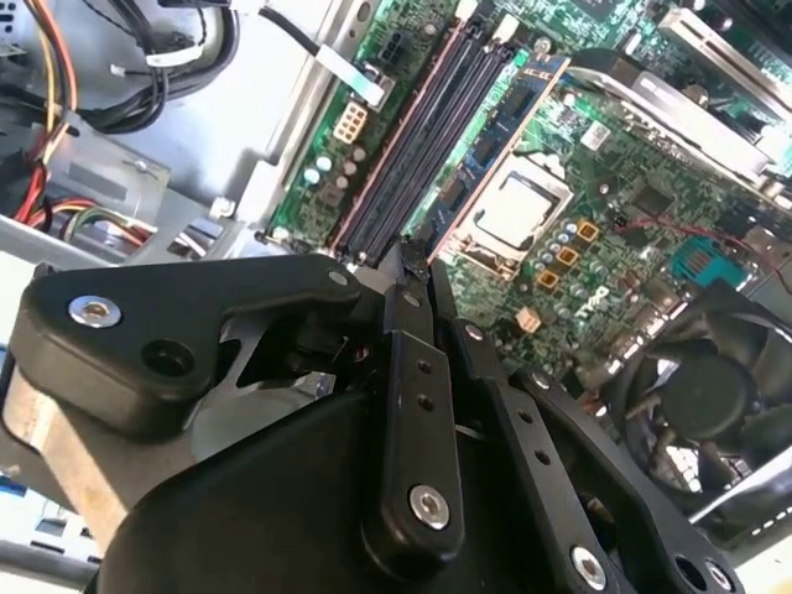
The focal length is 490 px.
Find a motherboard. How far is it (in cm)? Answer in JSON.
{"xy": [587, 154], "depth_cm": 27.0}
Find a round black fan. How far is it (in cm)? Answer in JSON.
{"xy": [708, 389], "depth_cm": 23.2}
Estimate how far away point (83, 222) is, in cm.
24.2
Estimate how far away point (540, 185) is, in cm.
27.3
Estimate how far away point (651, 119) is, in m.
0.193
